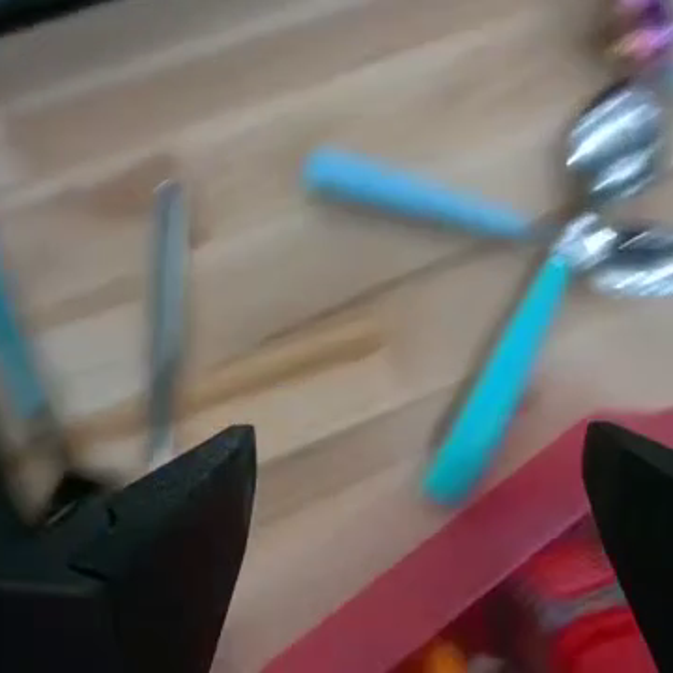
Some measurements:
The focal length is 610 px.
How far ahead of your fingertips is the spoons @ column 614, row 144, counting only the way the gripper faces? 161 millimeters
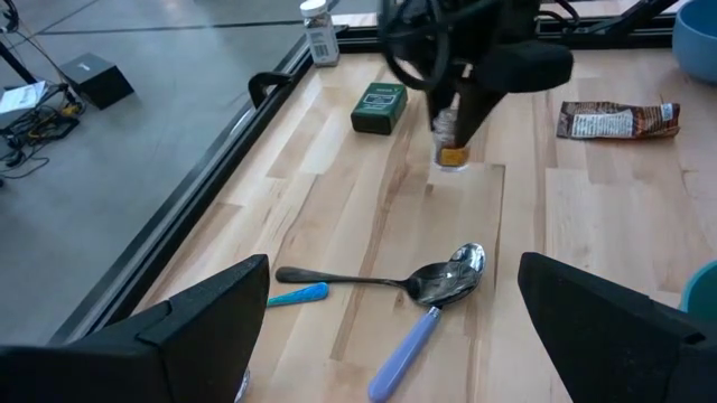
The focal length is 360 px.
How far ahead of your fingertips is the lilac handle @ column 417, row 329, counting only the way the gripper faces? 162 millimeters
